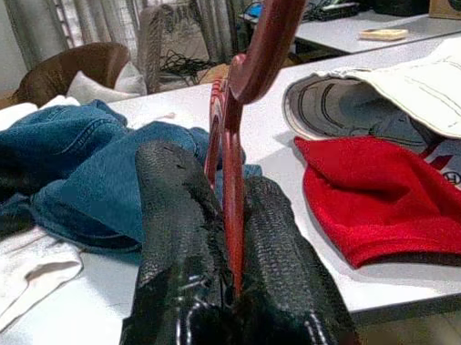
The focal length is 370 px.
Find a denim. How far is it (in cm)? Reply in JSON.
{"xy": [78, 148], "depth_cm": 34.9}
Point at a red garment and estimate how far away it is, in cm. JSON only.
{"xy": [380, 202], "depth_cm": 32.6}
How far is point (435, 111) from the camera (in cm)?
30.4
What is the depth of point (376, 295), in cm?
25.0
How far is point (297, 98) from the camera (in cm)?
47.3
